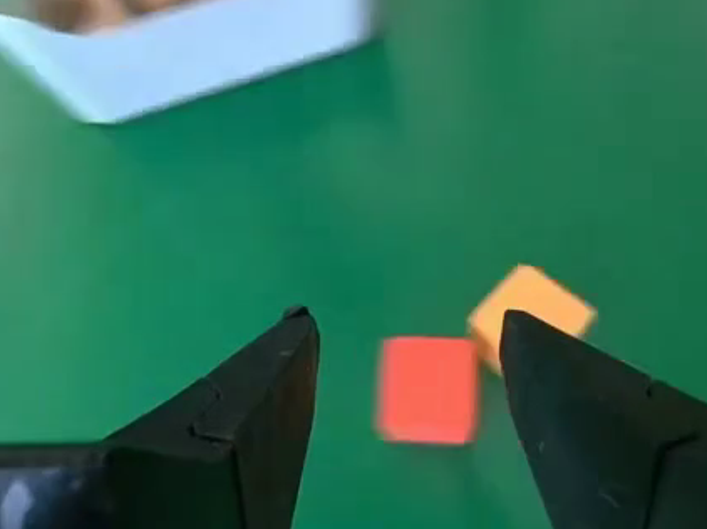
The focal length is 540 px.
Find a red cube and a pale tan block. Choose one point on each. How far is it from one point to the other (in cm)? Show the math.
Red cube: at (426, 416), depth ≈ 17.8 cm
Pale tan block: at (526, 292), depth ≈ 18.8 cm
Gap in the image plane ≈ 5.4 cm
Depth gap = 18.8 - 17.8 = 1.0 cm
Straight-line distance = √(gap in the image plane² + depth gap²) = √(5.4² + 1.0²) = 5.5 cm
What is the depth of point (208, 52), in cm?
27.5
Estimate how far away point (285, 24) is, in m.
0.272
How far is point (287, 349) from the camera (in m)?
0.085
